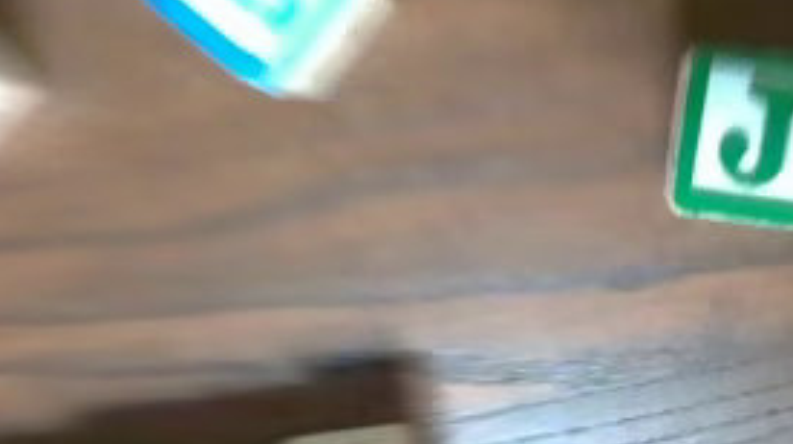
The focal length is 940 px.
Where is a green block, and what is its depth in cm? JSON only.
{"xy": [765, 113], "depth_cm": 16.2}
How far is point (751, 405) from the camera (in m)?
0.200
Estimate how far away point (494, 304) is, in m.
0.203
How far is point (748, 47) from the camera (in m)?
0.191
